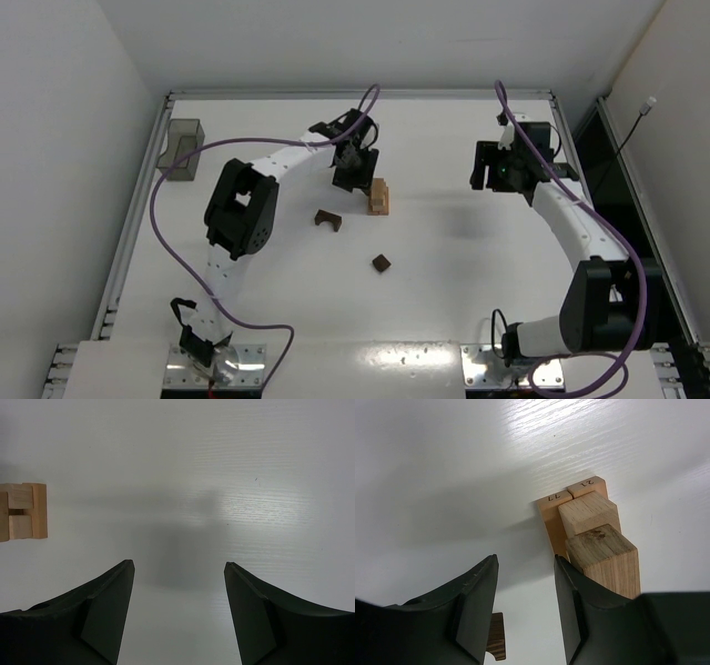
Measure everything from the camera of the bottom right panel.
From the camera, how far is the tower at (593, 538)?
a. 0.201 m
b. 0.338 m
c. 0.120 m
c
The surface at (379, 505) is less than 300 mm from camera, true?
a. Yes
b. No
a
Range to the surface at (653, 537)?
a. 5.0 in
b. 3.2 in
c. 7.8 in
c
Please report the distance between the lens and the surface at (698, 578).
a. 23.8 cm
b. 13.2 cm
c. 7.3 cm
a
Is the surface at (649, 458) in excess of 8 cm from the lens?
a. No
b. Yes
b
